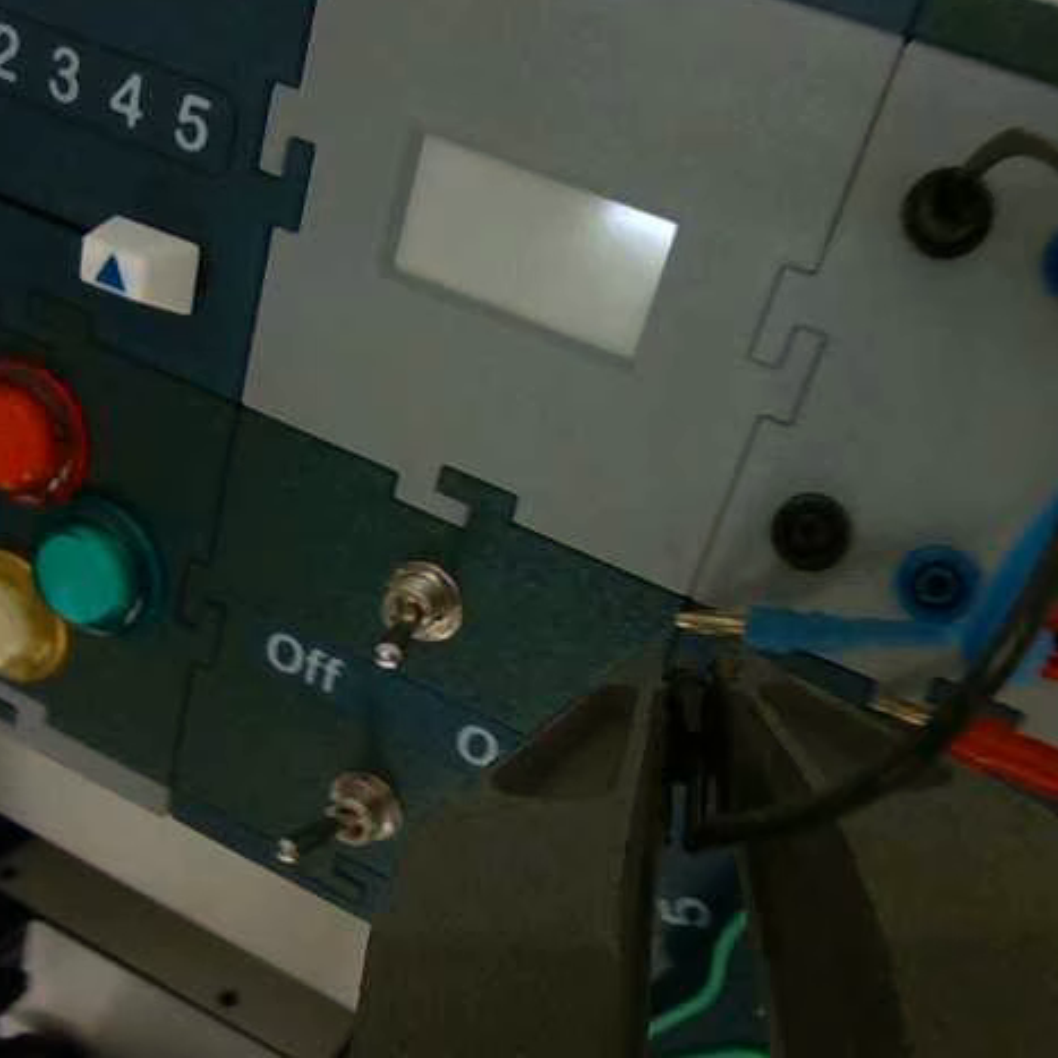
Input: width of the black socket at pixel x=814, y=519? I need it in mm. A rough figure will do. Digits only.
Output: 14
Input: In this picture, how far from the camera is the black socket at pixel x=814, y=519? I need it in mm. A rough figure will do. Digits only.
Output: 169
